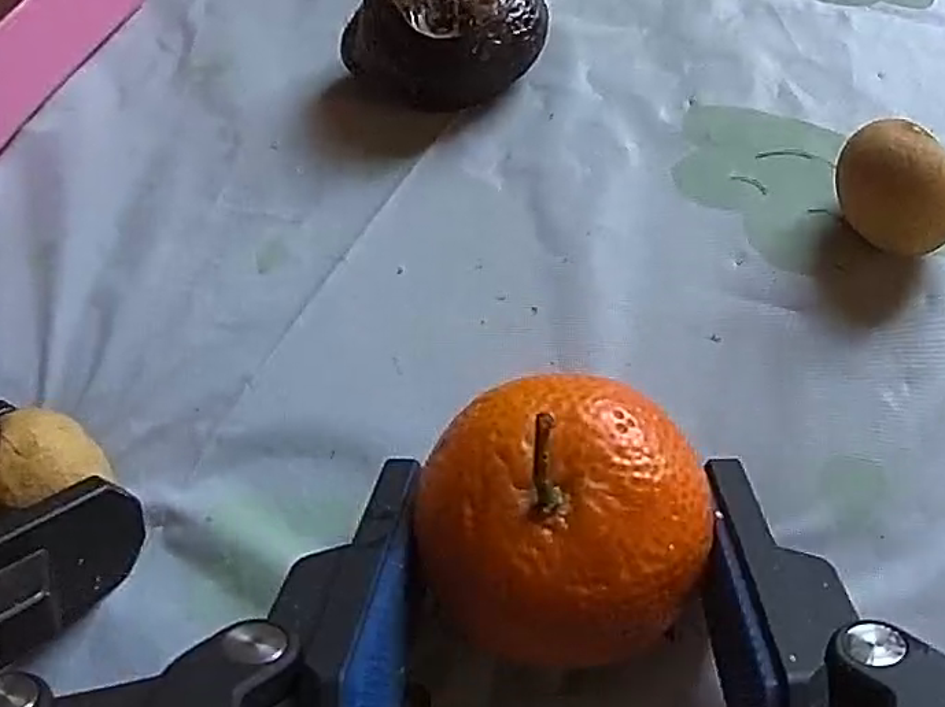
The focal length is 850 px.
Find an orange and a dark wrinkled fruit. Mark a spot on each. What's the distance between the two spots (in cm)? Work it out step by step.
Orange: at (561, 509), depth ≈ 9.2 cm
Dark wrinkled fruit: at (446, 26), depth ≈ 18.2 cm
Difference across the image ≈ 8.4 cm
Depth difference = 18.2 − 9.2 = 9.0 cm
Total distance = √(difference across the image² + depth difference²) = √(8.4² + 9.0²) = 12.3 cm
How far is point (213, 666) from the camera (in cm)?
7.2
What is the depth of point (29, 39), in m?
0.191
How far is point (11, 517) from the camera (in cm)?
10.0
